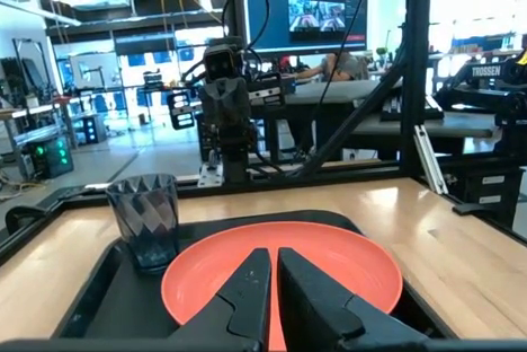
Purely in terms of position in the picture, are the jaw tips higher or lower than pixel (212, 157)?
lower
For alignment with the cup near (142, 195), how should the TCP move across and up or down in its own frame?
left by 13.4 cm, down by 8.6 cm
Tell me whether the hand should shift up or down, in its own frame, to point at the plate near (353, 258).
down
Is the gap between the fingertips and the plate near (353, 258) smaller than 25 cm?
no
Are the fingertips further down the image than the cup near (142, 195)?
yes
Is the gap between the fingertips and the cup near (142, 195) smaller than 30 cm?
no
